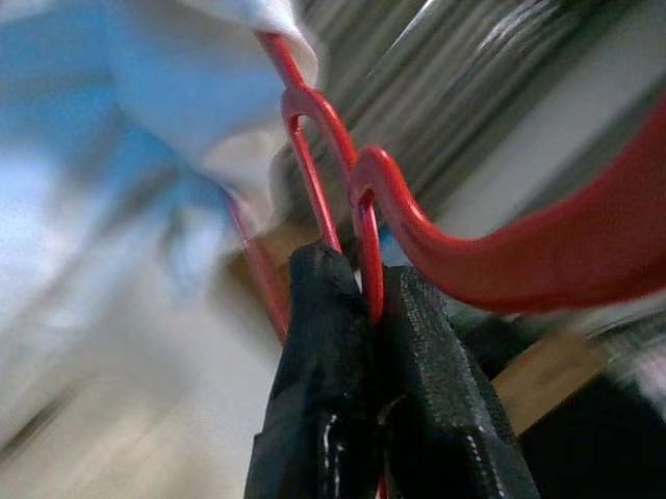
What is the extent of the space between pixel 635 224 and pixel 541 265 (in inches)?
0.43

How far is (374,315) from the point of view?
7.2cm

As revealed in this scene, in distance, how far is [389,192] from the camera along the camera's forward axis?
72mm

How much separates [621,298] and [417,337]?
27 mm

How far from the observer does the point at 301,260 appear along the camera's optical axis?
7.7cm

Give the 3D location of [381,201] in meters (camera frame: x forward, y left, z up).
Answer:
(0.074, -0.008, 0.008)

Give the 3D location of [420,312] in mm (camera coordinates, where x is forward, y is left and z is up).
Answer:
(69, -14, -11)

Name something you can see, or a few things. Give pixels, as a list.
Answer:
- thin red wire hanger (333,155)

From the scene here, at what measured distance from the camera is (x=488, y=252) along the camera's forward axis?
0.197 ft

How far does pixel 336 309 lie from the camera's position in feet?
0.217

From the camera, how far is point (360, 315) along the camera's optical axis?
0.067m

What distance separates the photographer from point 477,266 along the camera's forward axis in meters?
0.061

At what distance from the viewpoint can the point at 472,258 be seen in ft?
0.201

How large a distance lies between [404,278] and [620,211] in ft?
0.115
